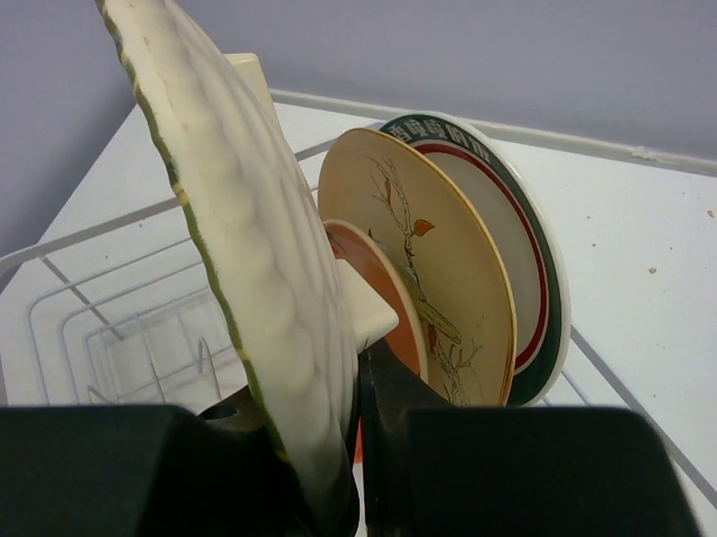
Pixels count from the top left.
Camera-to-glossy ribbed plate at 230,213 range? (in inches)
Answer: 2.5
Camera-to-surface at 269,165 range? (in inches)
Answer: 3.4
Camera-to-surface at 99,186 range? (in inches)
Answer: 17.9
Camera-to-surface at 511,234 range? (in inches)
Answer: 8.5
